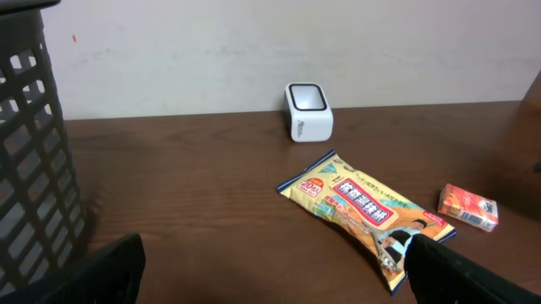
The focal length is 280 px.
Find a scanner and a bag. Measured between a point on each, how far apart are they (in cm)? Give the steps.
Scanner: at (308, 111), depth ≈ 54.5 cm
Bag: at (363, 210), depth ≈ 37.6 cm
Offset in the image plane ≈ 17.0 cm
Depth offset = 54.5 - 37.6 = 16.9 cm
Straight-line distance = √(offset in the image plane² + depth offset²) = √(17.0² + 16.9²) = 24.0 cm
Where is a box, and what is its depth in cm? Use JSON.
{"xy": [467, 207], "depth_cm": 41.2}
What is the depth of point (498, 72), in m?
0.778
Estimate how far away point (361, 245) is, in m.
0.371
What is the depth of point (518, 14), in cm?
68.8
